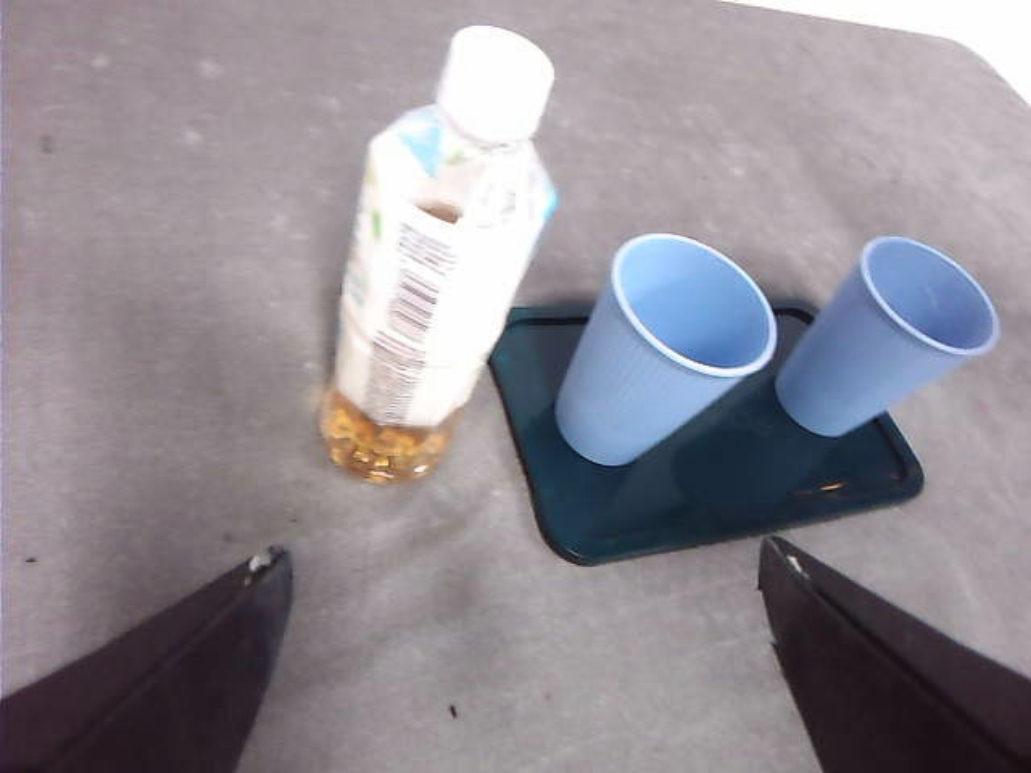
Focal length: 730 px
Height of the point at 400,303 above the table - 5in
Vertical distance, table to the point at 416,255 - 6in
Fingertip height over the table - 8in
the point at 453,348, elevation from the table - 4in
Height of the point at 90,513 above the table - 0in
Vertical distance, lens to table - 13in
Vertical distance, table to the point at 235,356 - 0in
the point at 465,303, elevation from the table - 5in
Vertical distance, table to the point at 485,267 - 6in
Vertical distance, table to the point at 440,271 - 6in
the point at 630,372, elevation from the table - 3in
